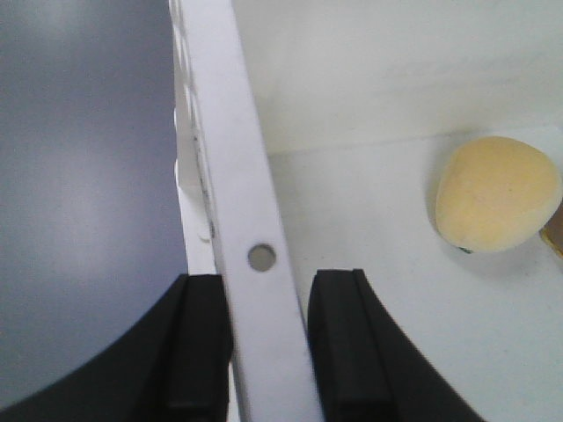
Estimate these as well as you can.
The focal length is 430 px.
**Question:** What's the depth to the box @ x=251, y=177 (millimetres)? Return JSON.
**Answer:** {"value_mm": 97}

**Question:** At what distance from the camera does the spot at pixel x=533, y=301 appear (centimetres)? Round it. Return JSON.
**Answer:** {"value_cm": 33}

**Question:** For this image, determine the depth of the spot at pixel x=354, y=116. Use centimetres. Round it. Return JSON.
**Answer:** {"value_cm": 33}

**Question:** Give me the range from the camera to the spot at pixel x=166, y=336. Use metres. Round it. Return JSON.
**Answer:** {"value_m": 0.08}

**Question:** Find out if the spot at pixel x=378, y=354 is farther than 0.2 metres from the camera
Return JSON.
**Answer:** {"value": false}

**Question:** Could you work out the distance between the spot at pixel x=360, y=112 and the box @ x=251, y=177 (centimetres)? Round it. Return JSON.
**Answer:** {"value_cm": 25}

